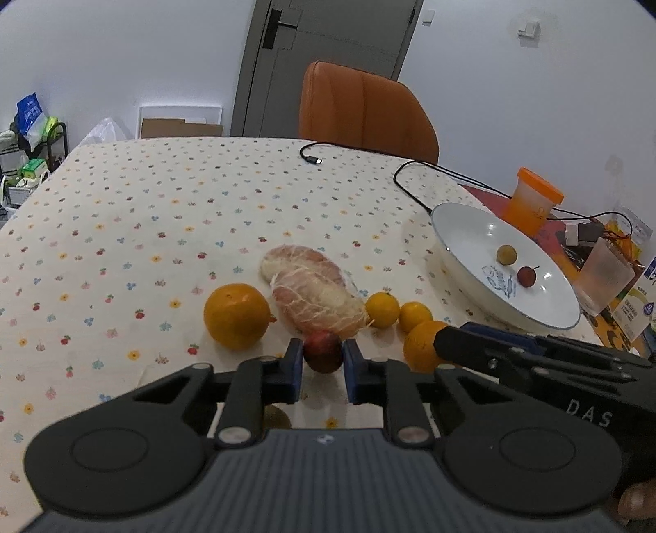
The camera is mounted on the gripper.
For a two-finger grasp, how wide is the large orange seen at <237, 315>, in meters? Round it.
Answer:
0.04 m
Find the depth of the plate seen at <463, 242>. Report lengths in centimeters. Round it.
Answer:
34 cm
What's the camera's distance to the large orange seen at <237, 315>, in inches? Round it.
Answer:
6 in
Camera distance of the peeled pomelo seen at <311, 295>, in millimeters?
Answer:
193 mm
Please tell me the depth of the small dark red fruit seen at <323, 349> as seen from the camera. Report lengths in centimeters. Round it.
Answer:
14 cm
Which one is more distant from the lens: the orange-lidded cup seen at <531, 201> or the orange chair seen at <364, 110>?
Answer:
The orange chair
